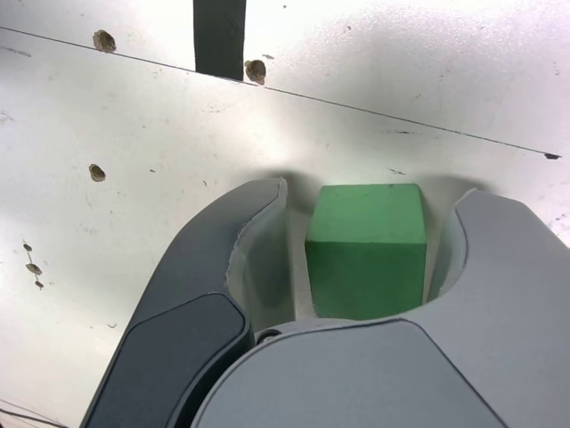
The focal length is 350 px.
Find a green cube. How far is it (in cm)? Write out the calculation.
Location: (365, 245)
Opposite edges: (306, 253), (425, 250)
Apparent size = √((425 − 306)² + (253 − 250)²) = 119 px
Physical size ≈ 3.9 cm
Distance = focal length × physical size ÷ apparent size = 350 × 3.9 ÷ 119 = 11.5 cm
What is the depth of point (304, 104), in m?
0.135
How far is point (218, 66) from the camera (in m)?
0.134
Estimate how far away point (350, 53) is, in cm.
12.1
